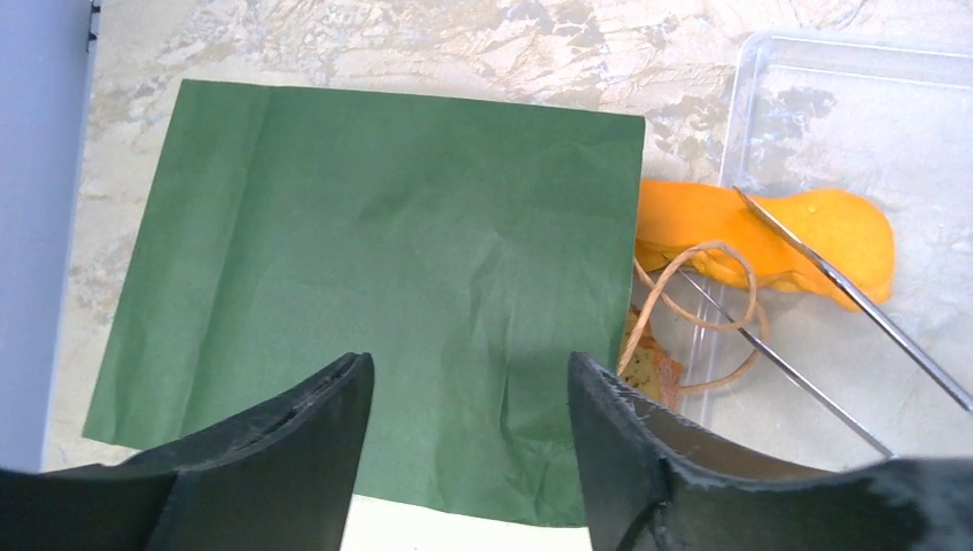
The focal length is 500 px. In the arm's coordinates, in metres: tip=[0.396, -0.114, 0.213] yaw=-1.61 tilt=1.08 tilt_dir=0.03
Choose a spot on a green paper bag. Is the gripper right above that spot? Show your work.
Green paper bag: at (396, 226)
Spot straight below the gripper: (500, 374)
Gap right in the picture ≈ -0.054 m
Gap up in the picture ≈ 0.075 m
Picture right, in the arm's axes = (cos(yaw), sin(yaw)) = (cos(-1.61), sin(-1.61)) = (-0.039, -0.999)
Picture up, in the arm's axes = (-sin(yaw), cos(yaw)) = (0.999, -0.039)
Move = gap right × picture right + gap up × picture up = -0.054 × (-0.039, -0.999) + 0.075 × (0.999, -0.039) = (0.077, 0.051) m
New position = tip + move = (0.396, -0.114) + (0.077, 0.051) = (0.473, -0.063) m
Length of the move = √(0.077² + 0.051²) = 0.092 m
Lined up (within 0.02 m)? 0.092 ≥ 0.02, so no
